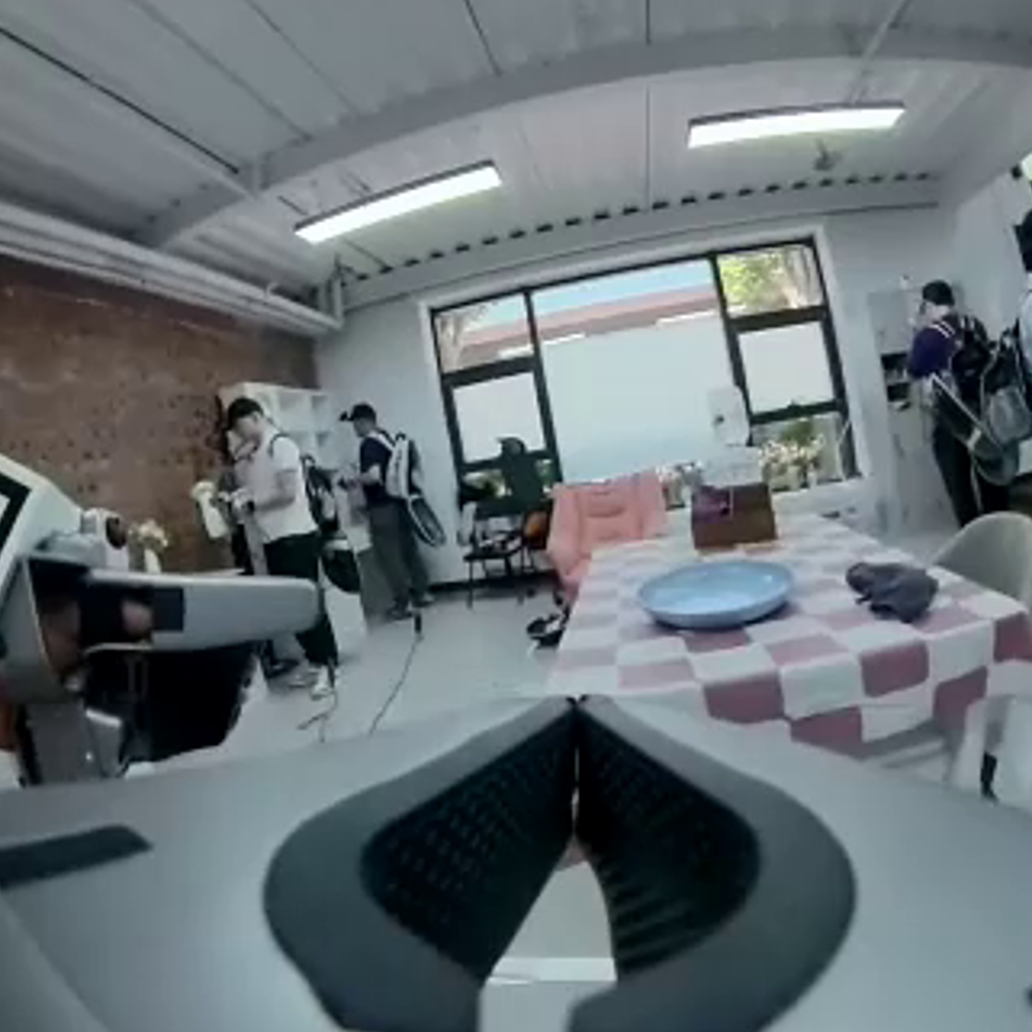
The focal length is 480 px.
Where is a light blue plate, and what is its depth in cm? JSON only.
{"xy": [715, 589], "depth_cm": 79.1}
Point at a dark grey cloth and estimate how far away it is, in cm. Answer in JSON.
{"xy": [895, 589], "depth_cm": 56.0}
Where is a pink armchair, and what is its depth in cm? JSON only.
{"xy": [625, 509], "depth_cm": 287.1}
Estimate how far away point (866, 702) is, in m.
0.476
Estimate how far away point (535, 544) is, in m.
3.481
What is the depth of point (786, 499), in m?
3.747
